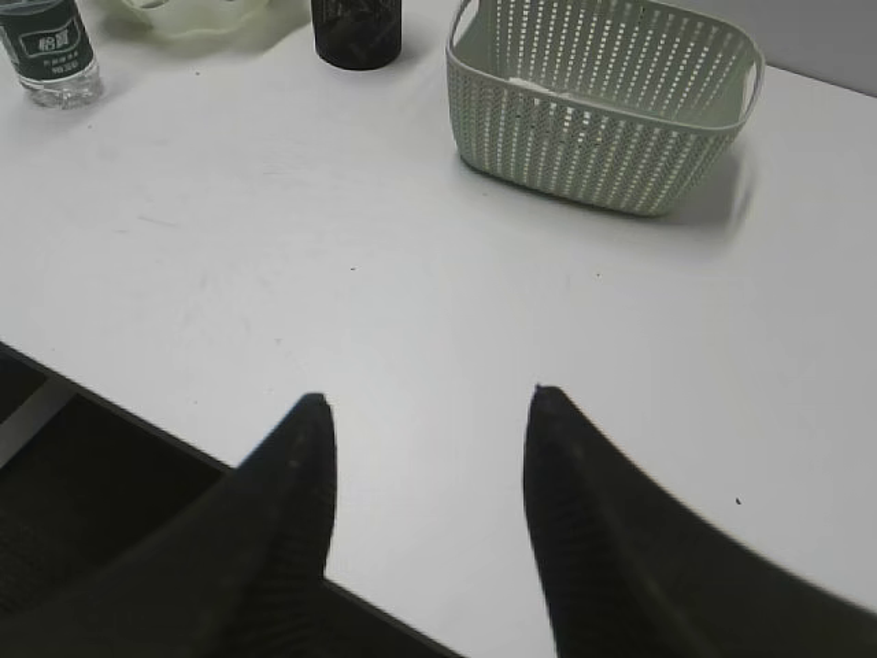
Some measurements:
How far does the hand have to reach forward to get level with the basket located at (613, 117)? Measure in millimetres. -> 326
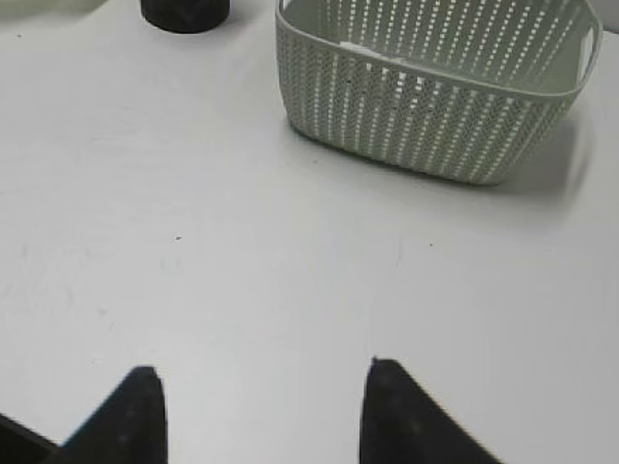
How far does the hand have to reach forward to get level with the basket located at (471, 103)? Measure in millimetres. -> 327
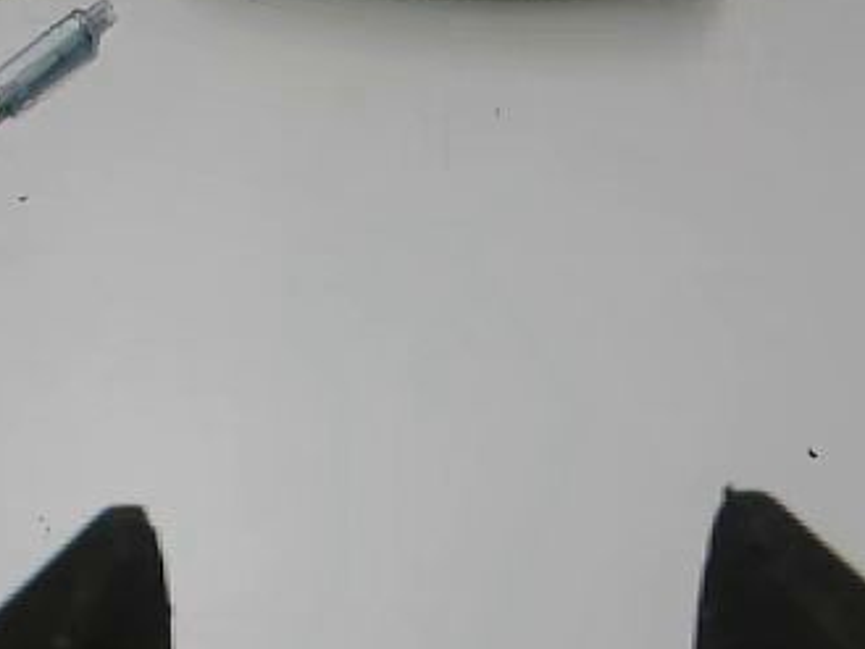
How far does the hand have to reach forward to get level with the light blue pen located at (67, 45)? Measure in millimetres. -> 366
